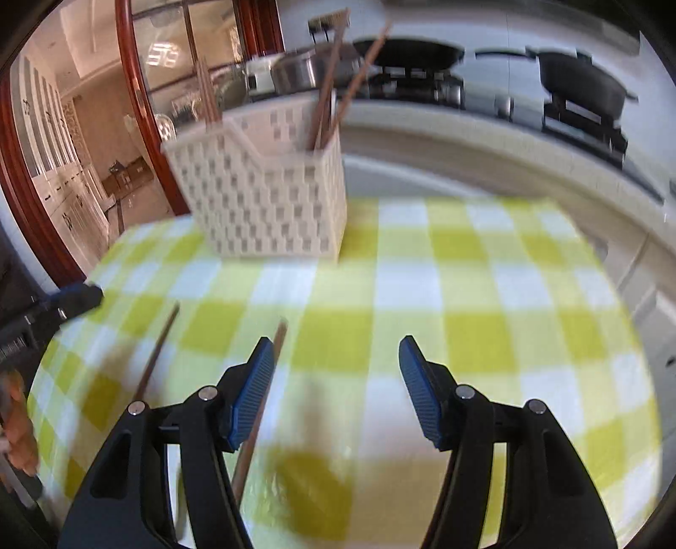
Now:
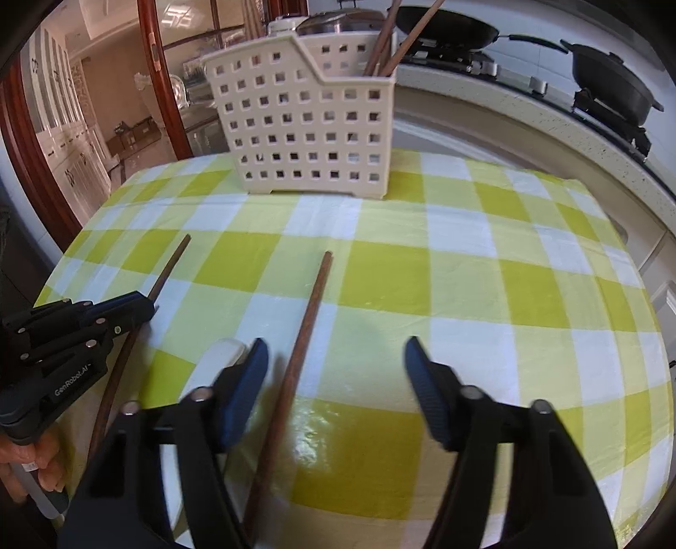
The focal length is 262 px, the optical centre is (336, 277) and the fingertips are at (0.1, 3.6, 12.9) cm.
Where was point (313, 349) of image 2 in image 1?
[271, 407]
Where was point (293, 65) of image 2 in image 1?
[236, 151]
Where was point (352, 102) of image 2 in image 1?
[291, 181]
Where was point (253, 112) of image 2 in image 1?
[212, 192]
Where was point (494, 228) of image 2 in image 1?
[444, 276]
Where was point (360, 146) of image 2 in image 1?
[306, 218]
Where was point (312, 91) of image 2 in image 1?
[256, 173]
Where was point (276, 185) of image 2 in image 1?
[243, 254]
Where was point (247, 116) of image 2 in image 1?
[208, 196]
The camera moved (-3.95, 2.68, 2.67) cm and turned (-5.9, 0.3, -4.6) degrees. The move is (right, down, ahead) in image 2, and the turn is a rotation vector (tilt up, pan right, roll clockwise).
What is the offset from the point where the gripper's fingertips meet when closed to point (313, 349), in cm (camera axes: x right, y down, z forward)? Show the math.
Match in image 1: (271, 407)
Lens distortion: too large to triangulate
Estimated depth ≈ 13.9 cm
Right of the camera = (x - centre x) · depth / focal length = (313 - 336) · 13.9 / 262 = -1.2 cm
Down from the camera = (y - centre y) · depth / focal length = (349 - 277) · 13.9 / 262 = 3.8 cm
Offset = (right, down, depth) - fingertips = (-1.2, 3.8, 13.9) - (0.1, 3.6, 12.9) = (-1.3, 0.2, 1.0) cm
Would the fingertips close on that exact spot? maybe
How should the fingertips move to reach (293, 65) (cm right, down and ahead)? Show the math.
Match in image 1: (236, 151)
Lens distortion: too large to triangulate
Estimated depth ≈ 13.5 cm
Right of the camera ≈ -3.1 cm
Down from the camera ≈ -14.8 cm
Offset = (right, down, depth) - fingertips = (-3.1, -14.8, 13.5) - (0.1, 3.6, 12.9) = (-3.2, -18.4, 0.6) cm
Would the fingertips close on that exact spot? no
